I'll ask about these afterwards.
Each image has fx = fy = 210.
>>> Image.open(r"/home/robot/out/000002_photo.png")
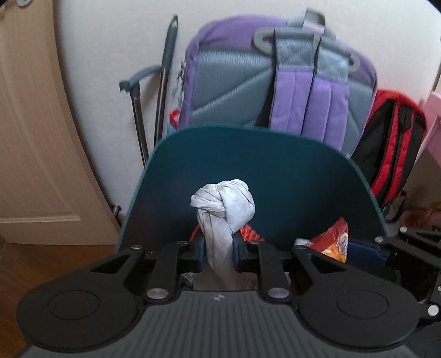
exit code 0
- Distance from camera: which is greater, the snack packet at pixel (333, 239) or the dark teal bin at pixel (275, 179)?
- The dark teal bin
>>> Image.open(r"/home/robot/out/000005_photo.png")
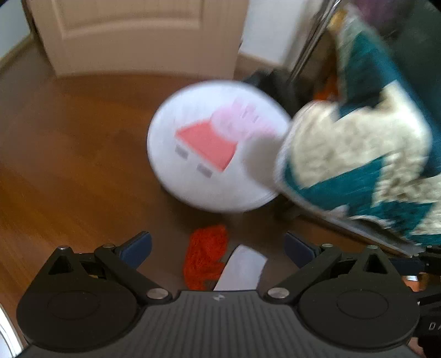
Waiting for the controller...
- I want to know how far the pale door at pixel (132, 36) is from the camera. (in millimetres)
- 483 millimetres
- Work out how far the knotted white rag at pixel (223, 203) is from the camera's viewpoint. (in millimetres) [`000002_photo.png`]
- 130 millimetres
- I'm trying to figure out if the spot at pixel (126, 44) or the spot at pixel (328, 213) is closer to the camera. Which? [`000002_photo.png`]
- The spot at pixel (328, 213)
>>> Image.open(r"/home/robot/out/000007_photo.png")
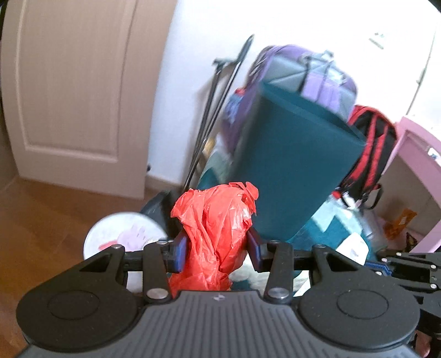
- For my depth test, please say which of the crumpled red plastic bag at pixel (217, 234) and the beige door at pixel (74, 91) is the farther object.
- The beige door
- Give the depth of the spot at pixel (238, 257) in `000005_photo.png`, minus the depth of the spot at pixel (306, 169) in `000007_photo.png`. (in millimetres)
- 105 millimetres
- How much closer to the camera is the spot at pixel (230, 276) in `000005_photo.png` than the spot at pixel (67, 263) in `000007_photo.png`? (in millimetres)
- 174 millimetres
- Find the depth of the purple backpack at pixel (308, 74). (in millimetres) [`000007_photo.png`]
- 439 millimetres
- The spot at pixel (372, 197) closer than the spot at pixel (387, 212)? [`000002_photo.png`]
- Yep
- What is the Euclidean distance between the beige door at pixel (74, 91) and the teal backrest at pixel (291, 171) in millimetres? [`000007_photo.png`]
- 747 millimetres
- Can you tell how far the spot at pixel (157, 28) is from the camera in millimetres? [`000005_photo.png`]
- 464 millimetres
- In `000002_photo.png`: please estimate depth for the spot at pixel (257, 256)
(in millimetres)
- 96 millimetres
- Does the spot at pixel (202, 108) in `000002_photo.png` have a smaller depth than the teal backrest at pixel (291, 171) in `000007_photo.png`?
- Yep
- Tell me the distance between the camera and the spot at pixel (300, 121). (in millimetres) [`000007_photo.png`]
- 271 millimetres
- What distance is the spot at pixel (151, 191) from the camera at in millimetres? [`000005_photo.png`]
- 469 millimetres
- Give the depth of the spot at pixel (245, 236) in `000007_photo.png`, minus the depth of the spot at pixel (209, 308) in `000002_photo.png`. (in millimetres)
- 76 millimetres
